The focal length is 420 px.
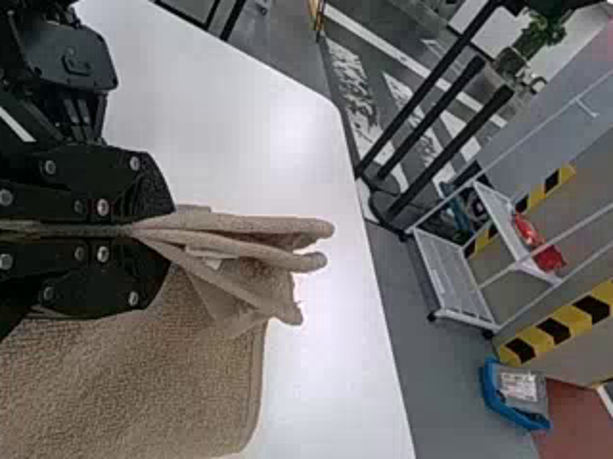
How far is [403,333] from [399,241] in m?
0.617

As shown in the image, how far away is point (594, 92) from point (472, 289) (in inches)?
43.99

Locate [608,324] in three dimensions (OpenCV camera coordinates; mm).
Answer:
(1328, 418, 1790)

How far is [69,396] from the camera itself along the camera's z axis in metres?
0.251

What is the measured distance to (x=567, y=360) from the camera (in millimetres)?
2011

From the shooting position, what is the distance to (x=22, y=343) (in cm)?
24.8

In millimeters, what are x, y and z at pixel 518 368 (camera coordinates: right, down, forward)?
(939, 617, 1817)

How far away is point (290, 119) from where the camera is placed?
2.128 feet

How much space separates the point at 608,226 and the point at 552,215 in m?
0.304

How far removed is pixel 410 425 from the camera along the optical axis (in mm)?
1482

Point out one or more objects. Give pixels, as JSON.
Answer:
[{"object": "loose layers", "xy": [286, 253]}]

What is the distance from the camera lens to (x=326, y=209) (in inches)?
21.18

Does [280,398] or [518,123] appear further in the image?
[518,123]

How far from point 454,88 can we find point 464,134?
32.9cm

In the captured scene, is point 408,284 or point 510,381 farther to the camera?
point 408,284

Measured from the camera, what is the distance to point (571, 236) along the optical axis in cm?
184.1

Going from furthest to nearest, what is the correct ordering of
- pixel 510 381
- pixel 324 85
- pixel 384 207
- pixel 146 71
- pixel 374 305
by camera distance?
1. pixel 324 85
2. pixel 384 207
3. pixel 510 381
4. pixel 146 71
5. pixel 374 305

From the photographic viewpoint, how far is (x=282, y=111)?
2.136ft
